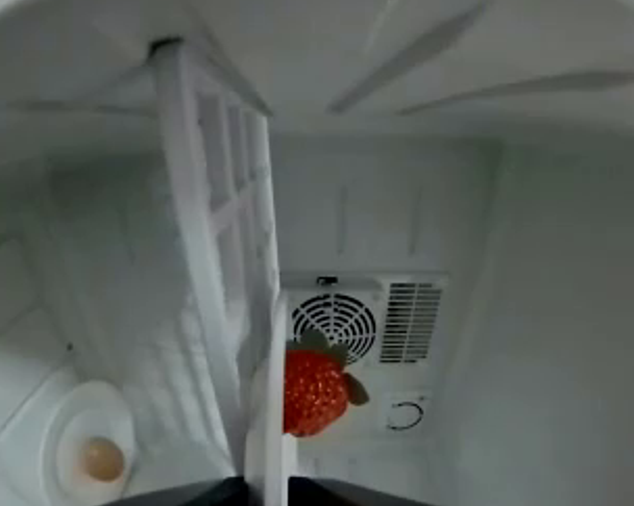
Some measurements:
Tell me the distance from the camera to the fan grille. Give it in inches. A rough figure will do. 10
